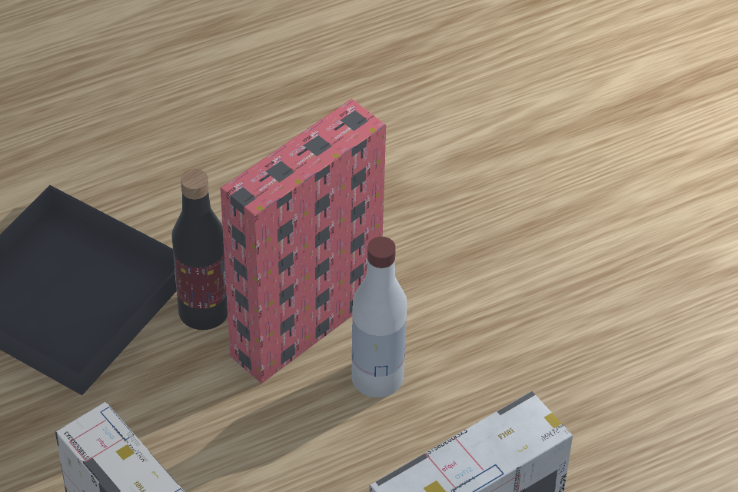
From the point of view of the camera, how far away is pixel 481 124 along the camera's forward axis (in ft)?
8.681

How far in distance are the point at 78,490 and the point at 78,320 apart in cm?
34.2

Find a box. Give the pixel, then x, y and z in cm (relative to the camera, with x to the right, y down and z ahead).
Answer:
(301, 237), at (-7.3, -0.9, 224.7)

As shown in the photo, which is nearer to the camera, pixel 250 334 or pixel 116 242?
pixel 250 334

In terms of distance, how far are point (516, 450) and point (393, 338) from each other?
0.781 ft

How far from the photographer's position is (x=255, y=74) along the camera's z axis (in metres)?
2.697

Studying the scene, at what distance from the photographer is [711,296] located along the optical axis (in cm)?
246.9

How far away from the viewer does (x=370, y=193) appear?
2.301 m

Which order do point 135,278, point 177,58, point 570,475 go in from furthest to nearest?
point 177,58
point 135,278
point 570,475

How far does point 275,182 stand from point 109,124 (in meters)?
0.517

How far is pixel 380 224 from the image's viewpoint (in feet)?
7.742

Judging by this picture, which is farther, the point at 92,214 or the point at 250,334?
the point at 92,214

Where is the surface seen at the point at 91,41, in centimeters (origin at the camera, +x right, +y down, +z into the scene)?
(-36.5, -26.9, 273.1)

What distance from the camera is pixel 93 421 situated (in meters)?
2.098

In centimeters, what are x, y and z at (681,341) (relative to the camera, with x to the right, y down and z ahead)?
(36.6, 11.2, 242.5)

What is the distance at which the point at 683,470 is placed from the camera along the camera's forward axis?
230.8cm

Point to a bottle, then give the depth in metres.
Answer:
[199,257], 2.323 metres

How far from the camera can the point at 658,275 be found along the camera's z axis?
248.9 centimetres

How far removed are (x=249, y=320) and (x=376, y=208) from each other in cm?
19.1
